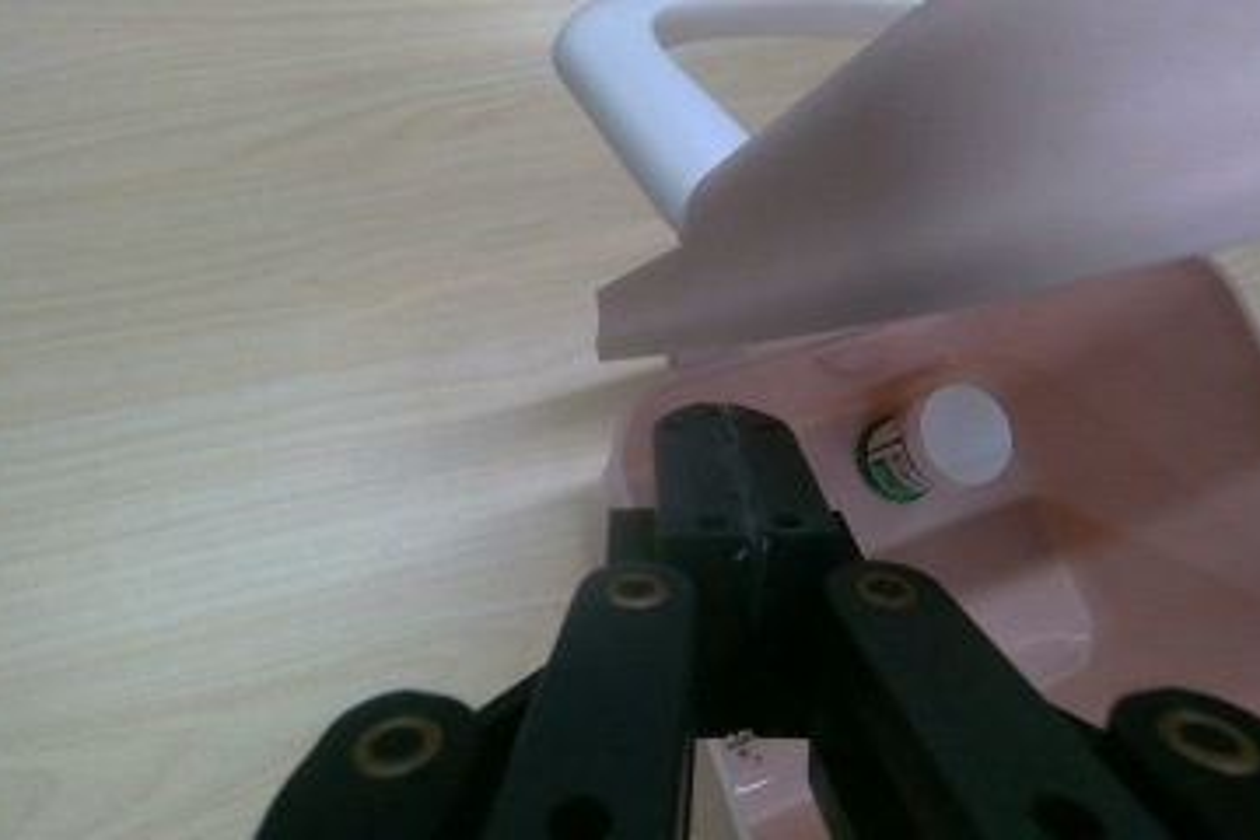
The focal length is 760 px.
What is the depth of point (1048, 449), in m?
0.341
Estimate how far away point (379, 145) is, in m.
0.345
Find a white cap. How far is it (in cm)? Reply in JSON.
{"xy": [957, 418], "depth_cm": 29.4}
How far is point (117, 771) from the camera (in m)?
0.265
